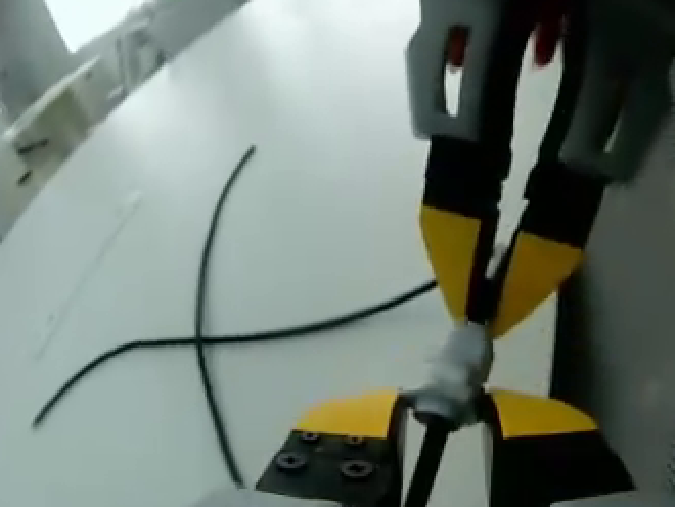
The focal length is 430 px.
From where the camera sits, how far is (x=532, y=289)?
0.402 ft

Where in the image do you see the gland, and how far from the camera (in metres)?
(453, 366), 0.118 metres

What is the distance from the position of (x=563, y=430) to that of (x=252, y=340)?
0.294 meters

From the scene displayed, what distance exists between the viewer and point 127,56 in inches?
70.48

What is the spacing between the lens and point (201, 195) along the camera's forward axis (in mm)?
539

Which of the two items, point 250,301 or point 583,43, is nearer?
point 583,43

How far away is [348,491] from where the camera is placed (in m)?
0.071

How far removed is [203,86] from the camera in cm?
88.1

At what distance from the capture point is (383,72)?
579 mm

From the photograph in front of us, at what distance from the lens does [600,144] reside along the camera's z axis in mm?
96

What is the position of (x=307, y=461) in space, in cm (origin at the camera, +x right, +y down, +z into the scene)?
(-0.8, 4.2, 8.0)

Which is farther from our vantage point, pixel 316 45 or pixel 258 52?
pixel 258 52

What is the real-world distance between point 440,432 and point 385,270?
23.0 cm

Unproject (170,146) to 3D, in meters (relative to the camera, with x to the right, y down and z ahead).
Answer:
(-0.300, -0.175, 0.707)

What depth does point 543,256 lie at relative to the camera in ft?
0.383

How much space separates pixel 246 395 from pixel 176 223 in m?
0.279

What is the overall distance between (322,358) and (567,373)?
0.168 m

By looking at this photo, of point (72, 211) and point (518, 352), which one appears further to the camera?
point (72, 211)
